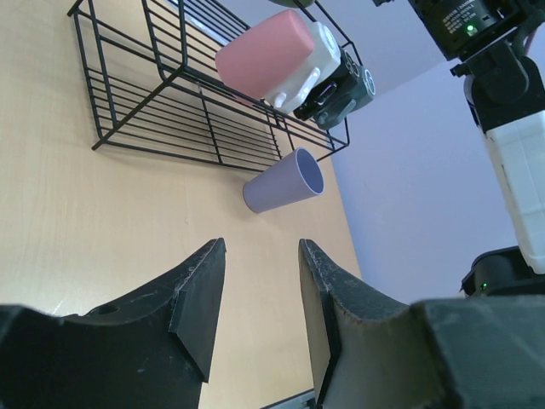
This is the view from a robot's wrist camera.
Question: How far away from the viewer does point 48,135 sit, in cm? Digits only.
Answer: 34.8

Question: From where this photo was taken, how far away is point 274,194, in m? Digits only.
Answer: 0.566

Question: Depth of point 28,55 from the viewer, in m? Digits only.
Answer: 0.361

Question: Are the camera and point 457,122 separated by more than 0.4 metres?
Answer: Yes

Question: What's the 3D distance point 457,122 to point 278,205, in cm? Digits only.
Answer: 60.3

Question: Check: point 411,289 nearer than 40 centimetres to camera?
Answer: No

